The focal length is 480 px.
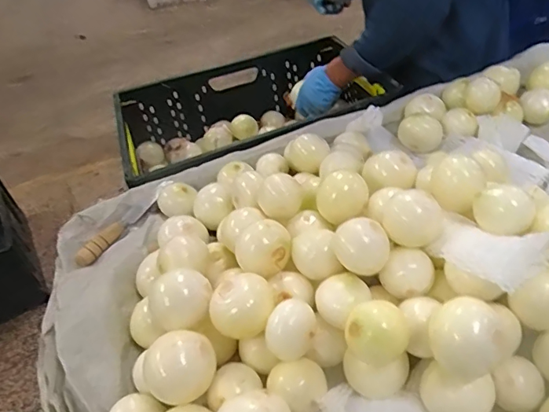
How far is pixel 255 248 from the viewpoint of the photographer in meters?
0.628

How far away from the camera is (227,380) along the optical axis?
562 mm

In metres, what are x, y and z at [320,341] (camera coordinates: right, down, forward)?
(0.058, 0.168, 0.587)

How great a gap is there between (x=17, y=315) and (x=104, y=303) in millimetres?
1341

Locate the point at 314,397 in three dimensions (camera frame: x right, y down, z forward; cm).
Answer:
(4.6, 21.7, 53.8)

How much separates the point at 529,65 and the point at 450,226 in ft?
2.021

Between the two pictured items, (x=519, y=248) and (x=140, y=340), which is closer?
(x=519, y=248)

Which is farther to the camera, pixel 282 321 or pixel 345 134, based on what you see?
pixel 345 134

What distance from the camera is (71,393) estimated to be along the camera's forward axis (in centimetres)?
58.2

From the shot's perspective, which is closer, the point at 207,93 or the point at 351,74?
the point at 351,74

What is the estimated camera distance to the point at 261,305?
566mm

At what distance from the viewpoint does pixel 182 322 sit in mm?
585

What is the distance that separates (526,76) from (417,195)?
24.01 inches

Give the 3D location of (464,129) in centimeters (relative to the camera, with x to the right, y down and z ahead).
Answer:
(36.7, -14.8, 89.3)

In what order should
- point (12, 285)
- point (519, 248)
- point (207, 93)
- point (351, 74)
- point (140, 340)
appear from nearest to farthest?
point (519, 248), point (140, 340), point (351, 74), point (207, 93), point (12, 285)

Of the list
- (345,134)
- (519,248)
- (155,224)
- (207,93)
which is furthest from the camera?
(207,93)

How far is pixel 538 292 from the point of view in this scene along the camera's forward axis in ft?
1.718

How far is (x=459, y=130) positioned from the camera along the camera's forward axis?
89.5 centimetres

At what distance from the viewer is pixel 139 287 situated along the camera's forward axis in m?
0.699

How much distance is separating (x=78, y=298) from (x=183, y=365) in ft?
0.727

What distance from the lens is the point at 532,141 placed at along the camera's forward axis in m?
0.797

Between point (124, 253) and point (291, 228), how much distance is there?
265mm

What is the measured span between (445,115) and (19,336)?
1.620 m
